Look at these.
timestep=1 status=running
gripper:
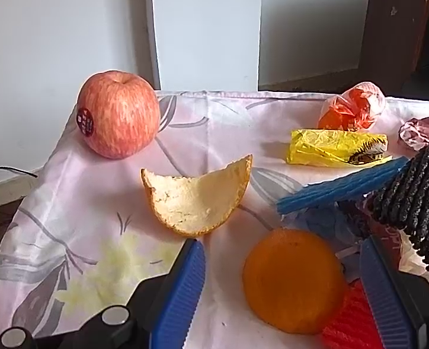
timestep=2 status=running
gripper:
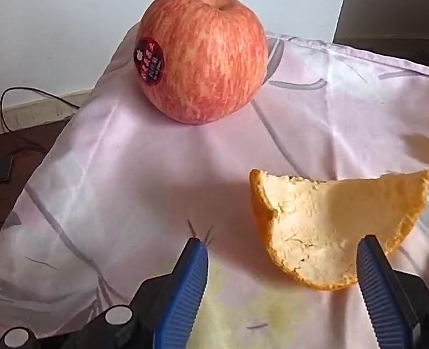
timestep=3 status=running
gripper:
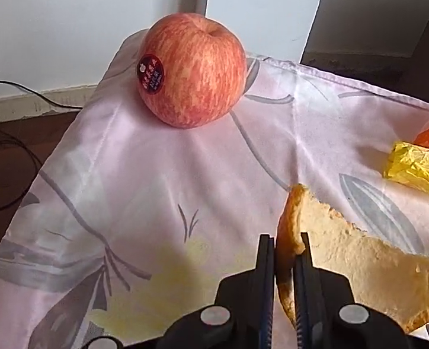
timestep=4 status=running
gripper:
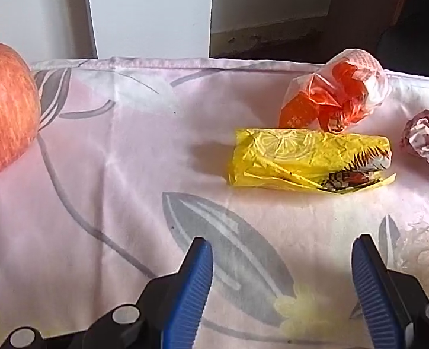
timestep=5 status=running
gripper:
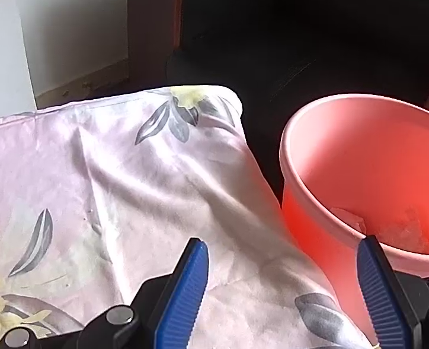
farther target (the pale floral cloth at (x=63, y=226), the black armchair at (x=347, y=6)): black armchair
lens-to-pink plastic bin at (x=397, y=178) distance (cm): 40.1
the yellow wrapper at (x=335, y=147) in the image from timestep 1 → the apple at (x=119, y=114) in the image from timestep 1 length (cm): 19.4
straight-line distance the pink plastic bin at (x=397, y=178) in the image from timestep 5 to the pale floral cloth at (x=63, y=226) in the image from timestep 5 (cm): 36.7
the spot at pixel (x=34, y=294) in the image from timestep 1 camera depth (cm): 23.4
